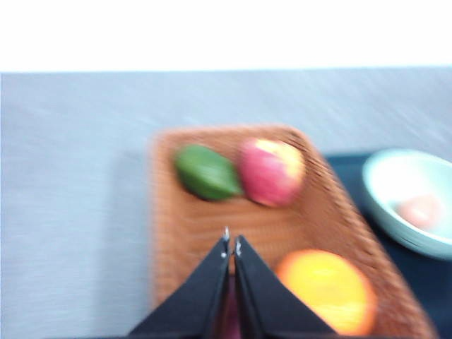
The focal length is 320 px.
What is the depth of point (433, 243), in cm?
31.6
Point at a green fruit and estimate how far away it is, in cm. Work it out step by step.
Location: (206, 173)
Endpoints: (197, 195), (219, 155)
Span in the image = √((219 - 197)² + (195 - 155)²) = 46 px
Real span ≈ 5.3 cm
Depth = focal length × real span / span in the image = 320 × 5.3 / 46 = 36.9 cm
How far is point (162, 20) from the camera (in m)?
0.62
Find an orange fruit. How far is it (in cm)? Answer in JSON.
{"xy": [323, 279], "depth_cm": 25.3}
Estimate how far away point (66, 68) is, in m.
0.65
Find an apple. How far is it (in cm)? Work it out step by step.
Location: (270, 165)
Endpoints: (266, 204), (274, 141)
Span in the image = √((274 - 266)² + (204 - 141)²) = 64 px
Real span ≈ 7.4 cm
Depth = focal length × real span / span in the image = 320 × 7.4 / 64 = 37.0 cm
